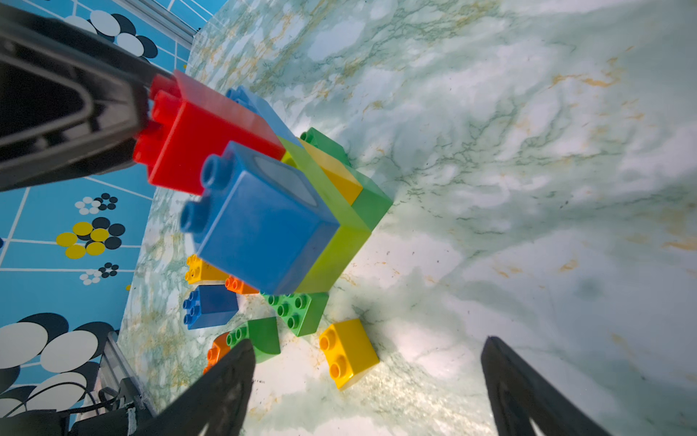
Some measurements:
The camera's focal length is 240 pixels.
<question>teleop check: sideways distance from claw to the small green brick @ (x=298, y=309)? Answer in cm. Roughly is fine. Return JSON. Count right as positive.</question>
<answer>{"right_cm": -5}</answer>
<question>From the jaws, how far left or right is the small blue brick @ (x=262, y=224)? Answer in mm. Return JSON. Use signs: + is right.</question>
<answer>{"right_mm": -30}</answer>
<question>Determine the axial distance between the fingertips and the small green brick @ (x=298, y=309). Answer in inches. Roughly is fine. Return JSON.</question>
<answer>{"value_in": 3}</answer>
